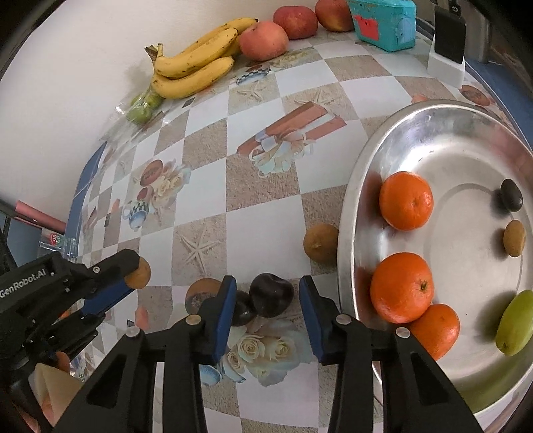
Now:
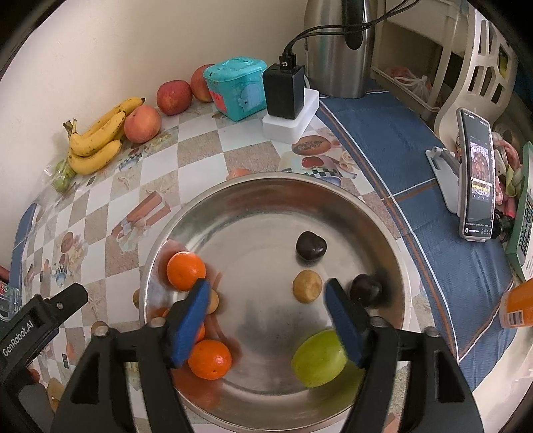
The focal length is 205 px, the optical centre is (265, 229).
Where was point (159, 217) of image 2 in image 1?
[328, 130]
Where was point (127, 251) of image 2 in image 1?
[272, 173]
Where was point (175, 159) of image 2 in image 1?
[330, 72]
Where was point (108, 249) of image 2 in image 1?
[232, 172]
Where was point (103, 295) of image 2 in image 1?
[220, 239]
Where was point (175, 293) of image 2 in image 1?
[384, 234]
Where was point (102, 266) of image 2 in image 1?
[220, 196]
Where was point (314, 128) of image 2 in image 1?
[469, 80]
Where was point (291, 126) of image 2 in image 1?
[461, 69]
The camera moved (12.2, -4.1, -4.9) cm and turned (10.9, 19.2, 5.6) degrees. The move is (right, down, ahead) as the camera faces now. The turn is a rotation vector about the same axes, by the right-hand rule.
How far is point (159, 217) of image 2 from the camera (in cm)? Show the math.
In image 1: (328, 130)
Lens distortion: too large to triangulate
Estimated depth ≈ 22.8 cm
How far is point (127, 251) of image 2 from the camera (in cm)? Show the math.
In image 1: (272, 173)
Lens distortion: too large to triangulate
Estimated depth ≈ 21.5 cm
